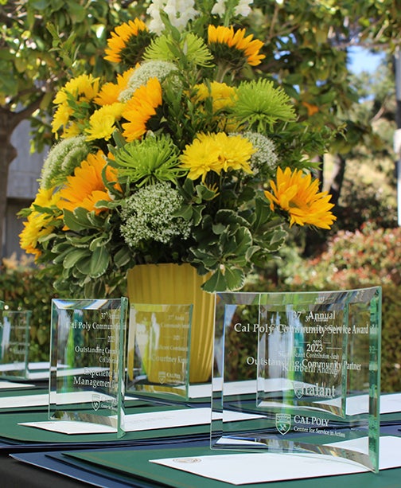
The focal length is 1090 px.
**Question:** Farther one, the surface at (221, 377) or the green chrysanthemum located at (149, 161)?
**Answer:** The green chrysanthemum located at (149, 161)

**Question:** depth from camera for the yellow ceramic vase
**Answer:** About 1.85 meters

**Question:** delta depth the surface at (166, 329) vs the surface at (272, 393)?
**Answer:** About 0.40 meters

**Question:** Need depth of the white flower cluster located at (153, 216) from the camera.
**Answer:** About 1.69 meters

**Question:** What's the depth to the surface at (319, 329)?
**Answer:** About 1.28 meters

